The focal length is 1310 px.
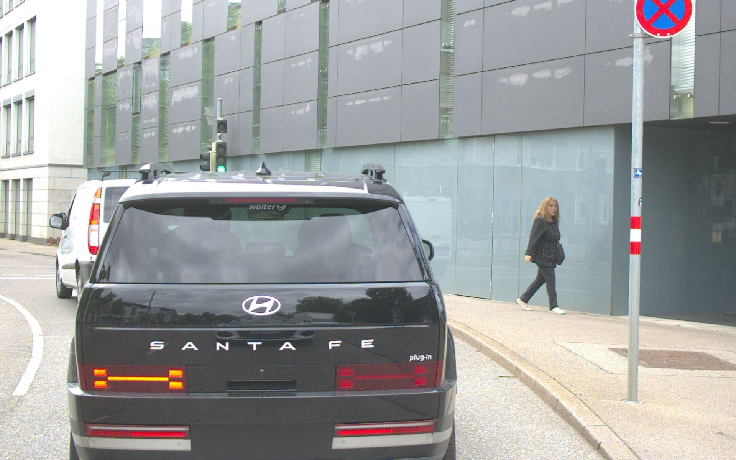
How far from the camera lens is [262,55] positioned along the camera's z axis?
106 feet

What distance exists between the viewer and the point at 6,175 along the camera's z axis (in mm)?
64610

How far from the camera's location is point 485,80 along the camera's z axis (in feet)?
73.6

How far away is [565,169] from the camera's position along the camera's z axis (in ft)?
67.0

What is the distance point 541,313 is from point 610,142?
2.77 metres

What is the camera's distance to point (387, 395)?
5.63 metres

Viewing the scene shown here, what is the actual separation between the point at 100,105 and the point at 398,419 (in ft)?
164

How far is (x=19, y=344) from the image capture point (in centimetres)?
1450

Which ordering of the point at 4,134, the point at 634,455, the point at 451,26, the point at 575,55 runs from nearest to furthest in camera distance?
the point at 634,455 < the point at 575,55 < the point at 451,26 < the point at 4,134

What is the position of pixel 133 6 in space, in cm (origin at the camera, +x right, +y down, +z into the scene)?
(-774, -724, 4381)

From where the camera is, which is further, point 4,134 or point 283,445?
point 4,134

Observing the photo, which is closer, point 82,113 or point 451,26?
point 451,26

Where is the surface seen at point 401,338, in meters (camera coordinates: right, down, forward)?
(0.15, 0.47, 5.54)

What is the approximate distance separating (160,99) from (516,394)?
102 ft

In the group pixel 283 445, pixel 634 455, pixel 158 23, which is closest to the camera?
pixel 283 445

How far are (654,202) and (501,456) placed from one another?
11.8 m

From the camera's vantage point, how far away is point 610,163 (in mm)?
19427

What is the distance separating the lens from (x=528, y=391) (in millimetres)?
10924

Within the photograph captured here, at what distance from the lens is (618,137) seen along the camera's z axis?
19263 millimetres

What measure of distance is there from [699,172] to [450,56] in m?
5.67

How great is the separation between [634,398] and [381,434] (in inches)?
190

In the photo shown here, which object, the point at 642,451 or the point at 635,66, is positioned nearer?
the point at 642,451

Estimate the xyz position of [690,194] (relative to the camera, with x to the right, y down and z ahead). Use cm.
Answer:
(484, -46, 1954)
